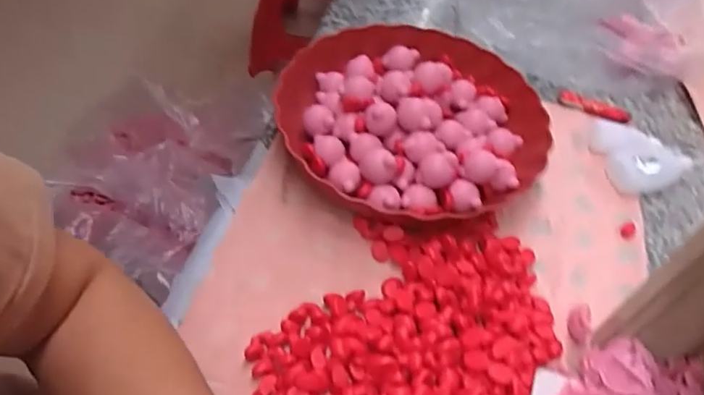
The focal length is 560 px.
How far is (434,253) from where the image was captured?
1.420 feet

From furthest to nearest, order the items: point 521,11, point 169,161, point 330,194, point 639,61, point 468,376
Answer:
point 169,161 → point 521,11 → point 639,61 → point 330,194 → point 468,376

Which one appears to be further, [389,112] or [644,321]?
[389,112]

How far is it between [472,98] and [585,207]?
150 mm

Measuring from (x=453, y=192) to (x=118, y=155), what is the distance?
87.3 cm

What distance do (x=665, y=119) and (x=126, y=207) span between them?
0.914 m

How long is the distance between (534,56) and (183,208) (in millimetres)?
706

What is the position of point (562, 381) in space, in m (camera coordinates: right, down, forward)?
(0.145, 0.127, 0.385)

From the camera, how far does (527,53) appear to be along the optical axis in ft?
2.031

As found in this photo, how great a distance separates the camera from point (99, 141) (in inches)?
45.94

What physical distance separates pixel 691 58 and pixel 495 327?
1.328 feet

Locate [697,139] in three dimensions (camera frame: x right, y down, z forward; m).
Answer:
(0.363, -0.061, 0.592)

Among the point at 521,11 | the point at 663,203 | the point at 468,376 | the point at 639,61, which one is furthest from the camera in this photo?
the point at 521,11

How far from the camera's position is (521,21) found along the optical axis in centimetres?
70.1

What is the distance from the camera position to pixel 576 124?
58.1 cm

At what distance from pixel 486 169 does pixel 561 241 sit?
9.8cm

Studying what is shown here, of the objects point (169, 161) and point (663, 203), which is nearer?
point (663, 203)

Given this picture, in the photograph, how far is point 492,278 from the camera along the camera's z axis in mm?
440

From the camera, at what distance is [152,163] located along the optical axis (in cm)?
112.5

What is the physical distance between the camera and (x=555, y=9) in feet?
2.275

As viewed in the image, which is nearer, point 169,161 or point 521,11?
point 521,11

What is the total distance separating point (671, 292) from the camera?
34.7cm

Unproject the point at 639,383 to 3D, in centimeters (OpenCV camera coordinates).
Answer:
(18.7, 12.1, 36.4)
